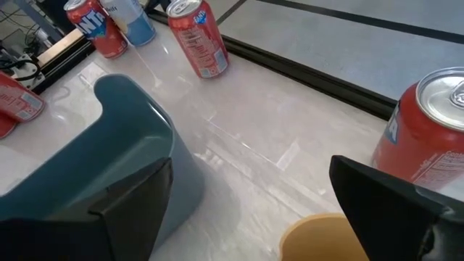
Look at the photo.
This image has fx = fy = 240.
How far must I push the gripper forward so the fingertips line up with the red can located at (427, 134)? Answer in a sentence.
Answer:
The gripper's remaining advance to be level with the red can located at (427, 134) is 5.7 cm.
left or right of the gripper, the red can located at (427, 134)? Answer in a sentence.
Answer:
The red can located at (427, 134) lies to the gripper's right.
